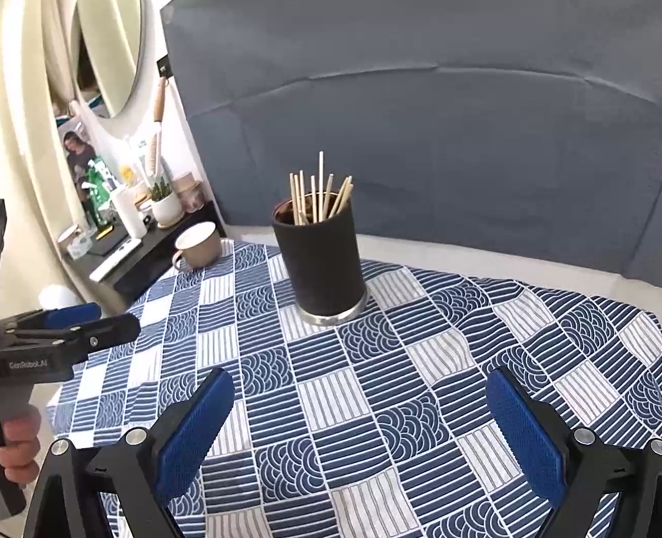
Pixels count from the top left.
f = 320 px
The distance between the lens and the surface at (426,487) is 0.25 m.
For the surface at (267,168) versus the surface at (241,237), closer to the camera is the surface at (267,168).
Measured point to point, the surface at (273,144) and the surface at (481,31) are 0.43 m apart.
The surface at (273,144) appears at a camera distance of 0.58 m.
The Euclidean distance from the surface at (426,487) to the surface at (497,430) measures 0.10 m.
